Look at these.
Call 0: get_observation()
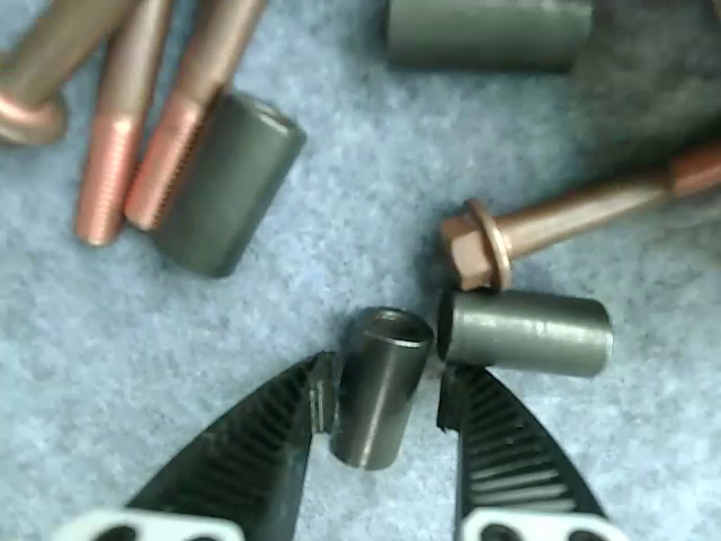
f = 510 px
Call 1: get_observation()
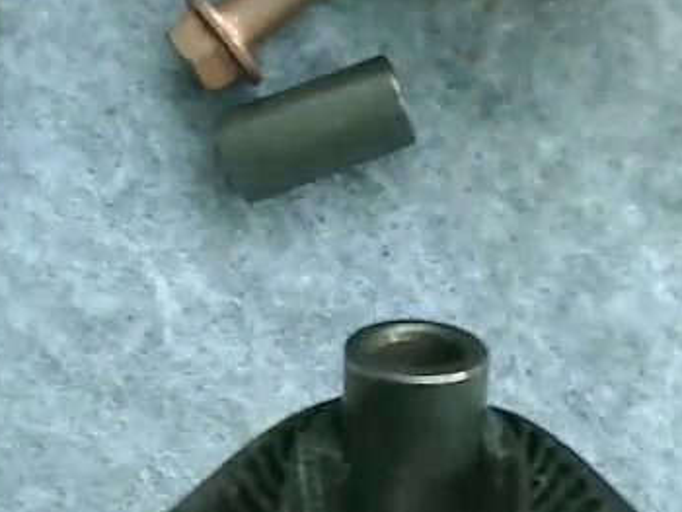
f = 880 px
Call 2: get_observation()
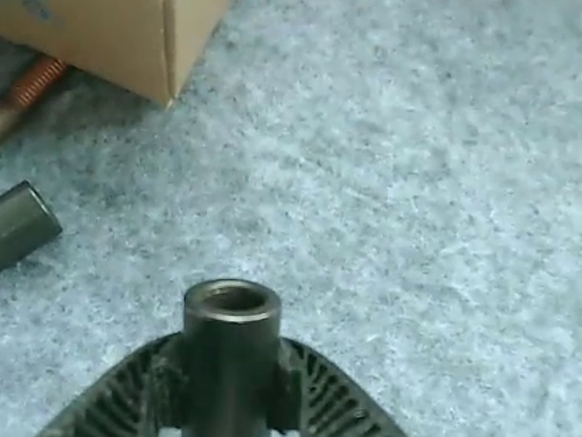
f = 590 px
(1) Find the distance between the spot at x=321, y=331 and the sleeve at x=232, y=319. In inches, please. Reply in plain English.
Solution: ~3.0in
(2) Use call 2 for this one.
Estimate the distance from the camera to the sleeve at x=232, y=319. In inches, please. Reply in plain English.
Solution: Roughly 4.1in.
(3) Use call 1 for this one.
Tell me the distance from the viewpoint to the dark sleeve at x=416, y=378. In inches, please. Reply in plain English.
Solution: That's 4.0in.
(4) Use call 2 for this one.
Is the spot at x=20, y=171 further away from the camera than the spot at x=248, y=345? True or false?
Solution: True
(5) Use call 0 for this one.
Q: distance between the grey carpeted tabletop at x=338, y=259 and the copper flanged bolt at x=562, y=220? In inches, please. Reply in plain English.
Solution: Around 1.9in, point to point.
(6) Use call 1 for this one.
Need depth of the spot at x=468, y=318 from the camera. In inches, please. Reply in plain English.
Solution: The camera is 6.8in from the spot at x=468, y=318.
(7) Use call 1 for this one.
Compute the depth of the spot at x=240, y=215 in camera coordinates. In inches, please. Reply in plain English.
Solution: That's 7.0in.
